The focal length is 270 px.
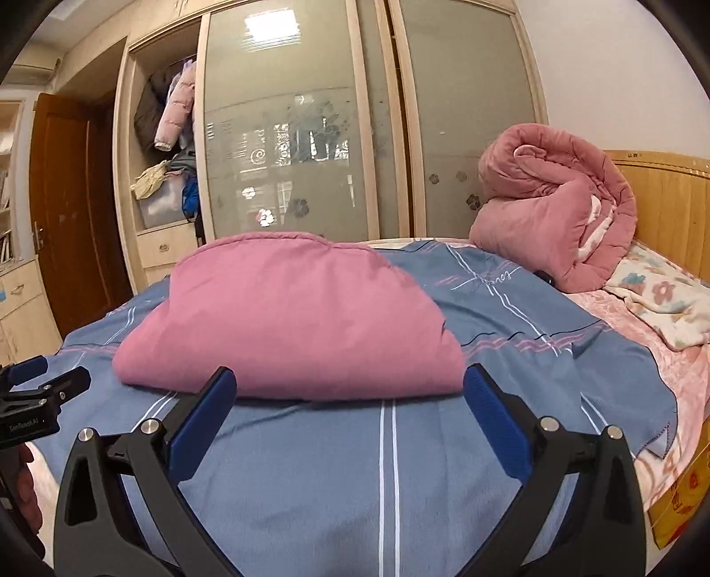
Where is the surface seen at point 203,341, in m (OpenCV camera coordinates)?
(-0.181, 0.065, 0.297)

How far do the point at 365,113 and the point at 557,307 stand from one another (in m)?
1.058

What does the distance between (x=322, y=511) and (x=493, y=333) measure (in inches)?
14.52

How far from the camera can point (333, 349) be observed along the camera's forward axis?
11.89 inches

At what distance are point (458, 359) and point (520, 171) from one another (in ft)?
2.402

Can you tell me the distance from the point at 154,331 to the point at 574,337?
685 mm

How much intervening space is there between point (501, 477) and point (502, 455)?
0.187 m

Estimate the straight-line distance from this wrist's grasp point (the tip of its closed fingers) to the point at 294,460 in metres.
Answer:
0.178

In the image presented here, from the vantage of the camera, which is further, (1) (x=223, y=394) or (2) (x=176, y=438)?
(1) (x=223, y=394)

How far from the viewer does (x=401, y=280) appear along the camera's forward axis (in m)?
0.454

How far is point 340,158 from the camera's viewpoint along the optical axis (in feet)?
3.621

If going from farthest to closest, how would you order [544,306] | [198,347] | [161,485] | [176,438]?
1. [544,306]
2. [198,347]
3. [176,438]
4. [161,485]

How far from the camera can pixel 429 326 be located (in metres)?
0.337

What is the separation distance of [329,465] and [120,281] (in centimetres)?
264.9

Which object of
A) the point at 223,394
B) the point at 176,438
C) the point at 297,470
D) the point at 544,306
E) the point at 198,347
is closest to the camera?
the point at 176,438

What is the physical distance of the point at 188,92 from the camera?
3.134ft

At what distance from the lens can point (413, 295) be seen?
0.409 metres

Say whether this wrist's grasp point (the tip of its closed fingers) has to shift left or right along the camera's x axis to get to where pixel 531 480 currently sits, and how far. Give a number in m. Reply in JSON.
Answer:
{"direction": "right", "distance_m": 0.044}

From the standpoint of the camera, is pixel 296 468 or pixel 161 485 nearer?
pixel 161 485

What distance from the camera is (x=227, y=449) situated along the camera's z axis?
0.237 meters

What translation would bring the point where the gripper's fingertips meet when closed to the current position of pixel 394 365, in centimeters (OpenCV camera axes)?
(4.7, 4.9, 16.5)

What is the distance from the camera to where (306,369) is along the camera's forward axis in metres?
0.290

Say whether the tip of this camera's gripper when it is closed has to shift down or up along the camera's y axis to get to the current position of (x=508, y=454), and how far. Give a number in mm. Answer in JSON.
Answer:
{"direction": "down", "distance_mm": 18}

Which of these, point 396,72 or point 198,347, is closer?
point 198,347

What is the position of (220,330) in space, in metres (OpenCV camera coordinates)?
(-0.161, 0.051, 0.307)

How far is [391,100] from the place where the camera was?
3.392 ft

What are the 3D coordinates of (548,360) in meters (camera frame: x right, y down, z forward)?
(0.290, 0.105, 0.315)
